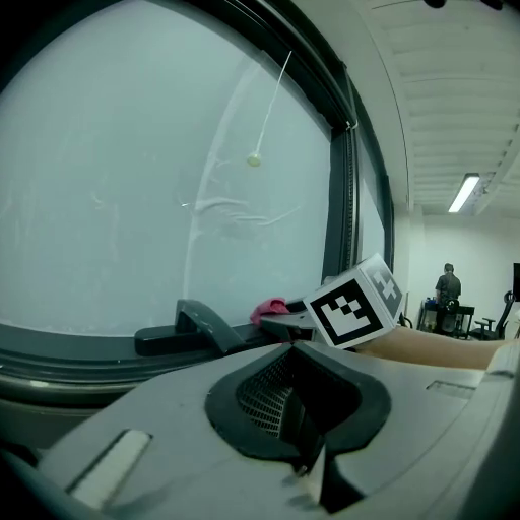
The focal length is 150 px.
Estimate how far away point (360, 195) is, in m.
0.474
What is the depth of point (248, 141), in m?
0.248
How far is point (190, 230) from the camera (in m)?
0.193
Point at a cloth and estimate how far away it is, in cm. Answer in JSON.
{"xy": [268, 307], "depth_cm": 22.6}
